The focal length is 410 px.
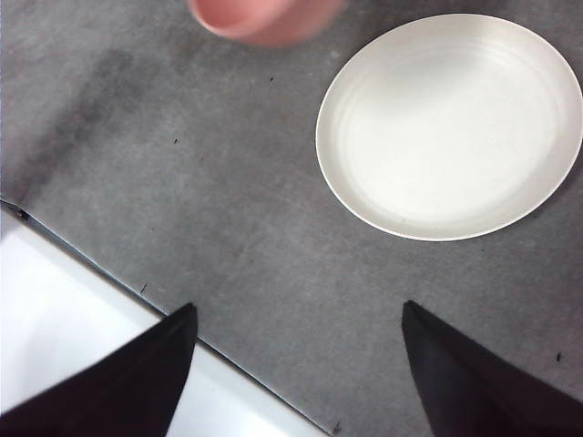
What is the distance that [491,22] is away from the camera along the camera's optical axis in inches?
13.82

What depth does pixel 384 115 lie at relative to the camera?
1.233ft

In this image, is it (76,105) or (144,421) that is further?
(76,105)

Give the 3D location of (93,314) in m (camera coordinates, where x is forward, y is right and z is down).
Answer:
(0.420, -0.209, 0.099)

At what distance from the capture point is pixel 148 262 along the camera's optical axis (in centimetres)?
41.8

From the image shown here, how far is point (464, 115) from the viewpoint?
351mm

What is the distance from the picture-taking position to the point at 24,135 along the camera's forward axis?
55.0 centimetres

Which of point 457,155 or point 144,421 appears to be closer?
point 144,421

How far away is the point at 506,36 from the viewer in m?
0.347

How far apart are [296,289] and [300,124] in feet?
0.538

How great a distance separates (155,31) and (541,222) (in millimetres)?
488

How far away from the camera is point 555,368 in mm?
279

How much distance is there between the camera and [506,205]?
1.032ft

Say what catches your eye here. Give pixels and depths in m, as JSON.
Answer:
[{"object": "plate", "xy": [450, 123], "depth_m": 0.353}]

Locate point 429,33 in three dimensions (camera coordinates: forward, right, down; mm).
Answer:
(374, 118, -167)

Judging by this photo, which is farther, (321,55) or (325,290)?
(321,55)

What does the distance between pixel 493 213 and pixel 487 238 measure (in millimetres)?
20

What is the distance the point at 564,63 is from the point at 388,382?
0.924 ft
